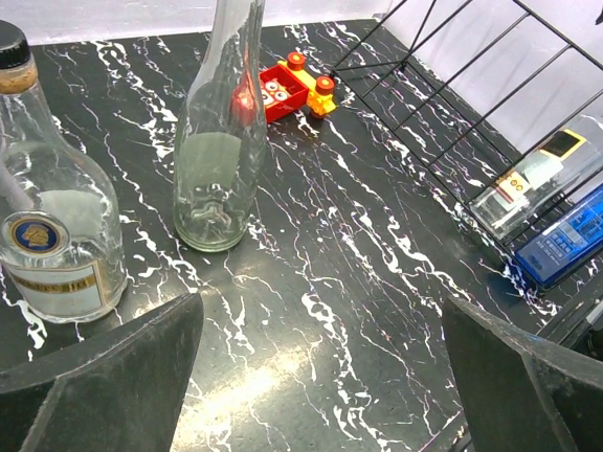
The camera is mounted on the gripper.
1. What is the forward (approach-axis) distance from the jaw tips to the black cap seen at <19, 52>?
12.7 cm
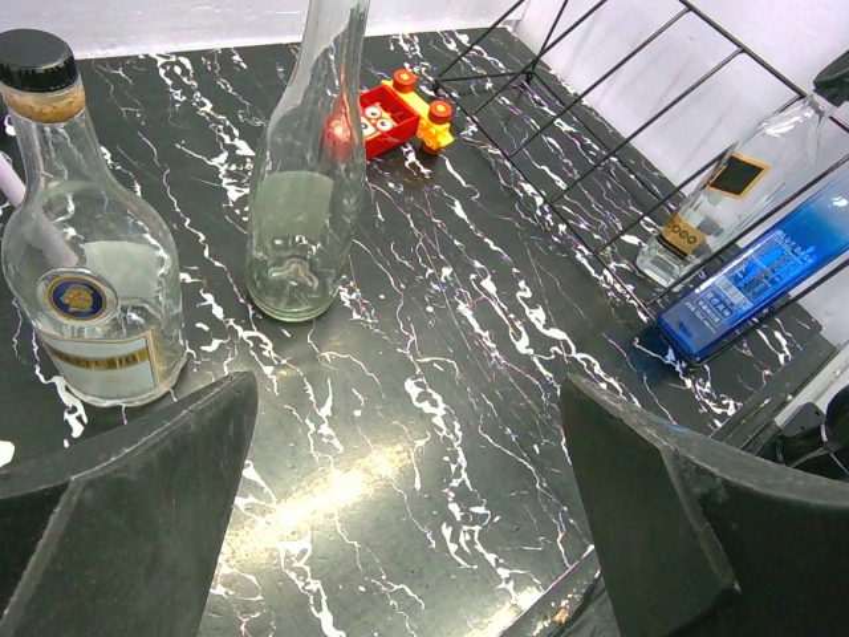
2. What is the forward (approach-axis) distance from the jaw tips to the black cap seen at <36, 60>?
12.5 cm
